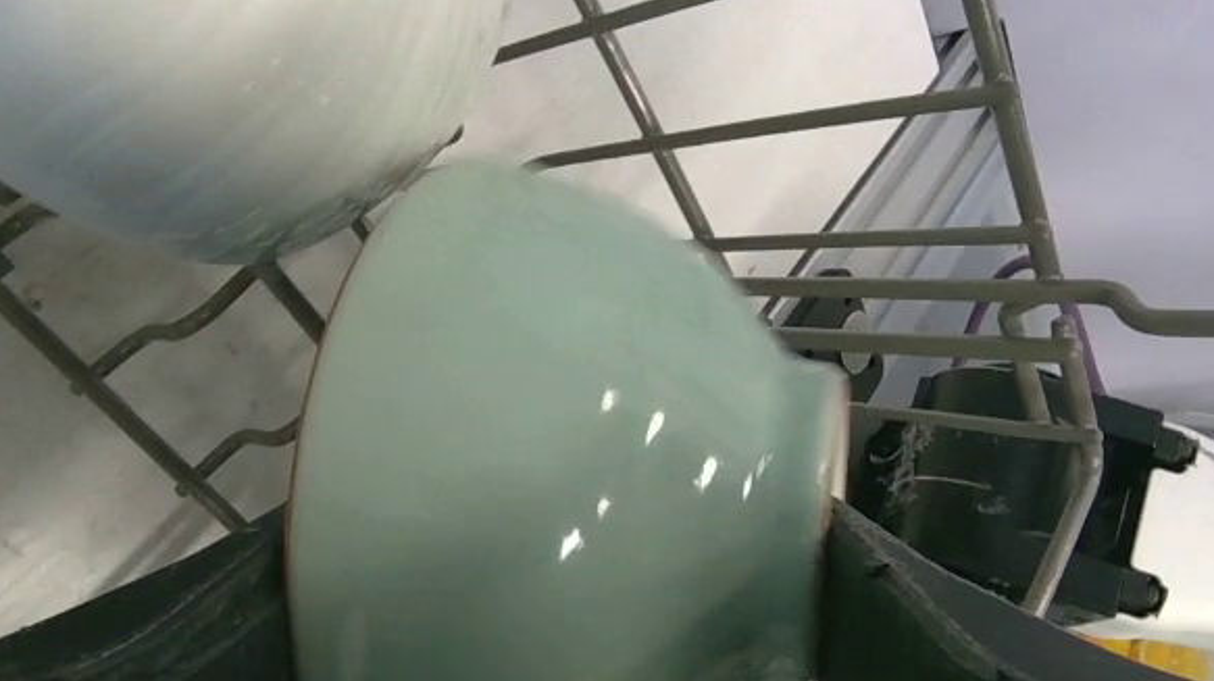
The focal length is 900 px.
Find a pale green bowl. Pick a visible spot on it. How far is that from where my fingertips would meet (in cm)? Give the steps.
Where the fingertips would meet: pixel (578, 511), depth ≈ 14.9 cm
Pale green bowl: pixel (544, 502), depth ≈ 10.6 cm
Ahead = object depth − fingertip depth = 10.6 − 14.9 = -4.3 cm
Right of the fingertips ≈ -0.2 cm
Down from the fingertips ≈ -0.6 cm
Distance = √(ahead² + right² + down²) = √((-4.3)² + (-0.2)² + (-0.6)²) = 4.3 cm
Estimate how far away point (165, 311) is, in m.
0.212
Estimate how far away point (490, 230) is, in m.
0.114
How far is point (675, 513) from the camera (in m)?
0.112
